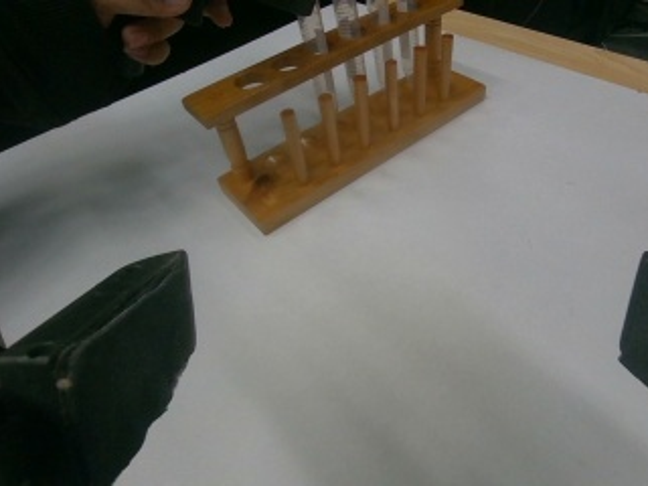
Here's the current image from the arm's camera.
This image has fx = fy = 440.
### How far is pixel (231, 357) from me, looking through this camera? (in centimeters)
25.9 cm

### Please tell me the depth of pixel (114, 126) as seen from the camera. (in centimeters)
45.6 cm

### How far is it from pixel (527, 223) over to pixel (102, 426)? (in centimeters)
28.5 cm

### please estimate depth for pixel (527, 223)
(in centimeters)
28.9 cm

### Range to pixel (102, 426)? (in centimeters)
6.4 cm

